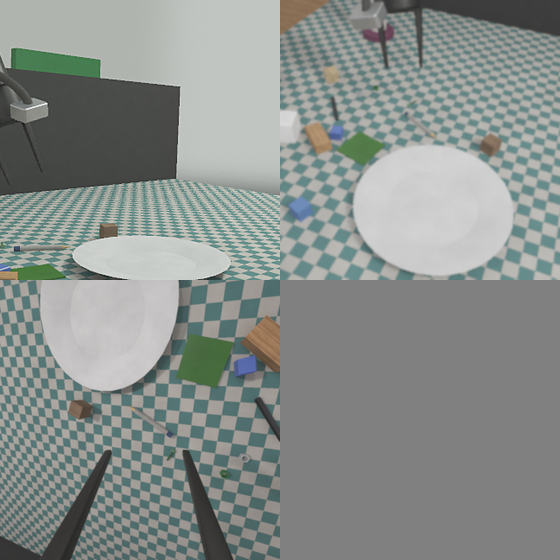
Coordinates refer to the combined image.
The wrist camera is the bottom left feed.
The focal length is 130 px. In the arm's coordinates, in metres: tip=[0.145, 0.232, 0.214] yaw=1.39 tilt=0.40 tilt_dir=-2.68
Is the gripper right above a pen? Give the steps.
Pen: pixel (152, 422)
Where the gripper would land: (170, 420)
Error right in the image ≈ -0.033 m
Error up in the image ≈ -0.002 m
Image right, in the arm's axes = (cos(yaw), sin(yaw)) = (cos(1.39), sin(1.39)) = (0.180, 0.984)
Image up, in the arm's axes = (-sin(yaw), cos(yaw)) = (-0.984, 0.180)
Move = error right × image right + error up × image up = -0.033 × (0.180, 0.984) + (-0.002) × (-0.984, 0.180) = (-0.004, -0.033) m
Target = tip + move = (0.145, 0.232) + (-0.004, -0.033) = (0.141, 0.199) m
Distance to move = √((-0.004)² + (-0.033)²) = 0.033 m
Lined up (within 0.02 m)? 0.033 ≥ 0.02, so no
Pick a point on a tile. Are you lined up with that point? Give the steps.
Tile: pixel (204, 360)
Where the gripper would land: (170, 420)
Error right in the image ≈ 0.054 m
Error up in the image ≈ 0.101 m
Image right, in the arm's axes = (cos(yaw), sin(yaw)) = (cos(1.39), sin(1.39)) = (0.180, 0.984)
Image up, in the arm's axes = (-sin(yaw), cos(yaw)) = (-0.984, 0.180)
Move = error right × image right + error up × image up = 0.054 × (0.180, 0.984) + 0.101 × (-0.984, 0.180) = (-0.090, 0.071) m
Target = tip + move = (0.145, 0.232) + (-0.090, 0.071) = (0.055, 0.303) m
Distance to move = √((-0.090)² + 0.071²) = 0.115 m
Lined up (within 0.02 m)? 0.115 ≥ 0.02, so no
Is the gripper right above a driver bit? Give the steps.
Driver bit: pixel (270, 419)
Where the gripper would land: (170, 420)
Error right in the image ≈ 0.152 m
Error up in the image ≈ 0.010 m
Image right, in the arm's axes = (cos(yaw), sin(yaw)) = (cos(1.39), sin(1.39)) = (0.180, 0.984)
Image up, in the arm's axes = (-sin(yaw), cos(yaw)) = (-0.984, 0.180)
Move = error right × image right + error up × image up = 0.152 × (0.180, 0.984) + 0.010 × (-0.984, 0.180) = (0.018, 0.151) m
Target = tip + move = (0.145, 0.232) + (0.018, 0.151) = (0.163, 0.383) m
Distance to move = √(0.018² + 0.151²) = 0.152 m
Lined up (within 0.02 m)? 0.152 ≥ 0.02, so no
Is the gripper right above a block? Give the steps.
Block: pixel (245, 366)
Where the gripper would land: (170, 420)
Error right in the image ≈ 0.106 m
Error up in the image ≈ 0.087 m
Image right, in the arm's axes = (cos(yaw), sin(yaw)) = (cos(1.39), sin(1.39)) = (0.180, 0.984)
Image up, in the arm's axes = (-sin(yaw), cos(yaw)) = (-0.984, 0.180)
Move = error right × image right + error up × image up = 0.106 × (0.180, 0.984) + 0.087 × (-0.984, 0.180) = (-0.067, 0.120) m
Target = tip + move = (0.145, 0.232) + (-0.067, 0.120) = (0.078, 0.352) m
Distance to move = √((-0.067)² + 0.120²) = 0.137 m
Lined up (within 0.02 m)? 0.137 ≥ 0.02, so no
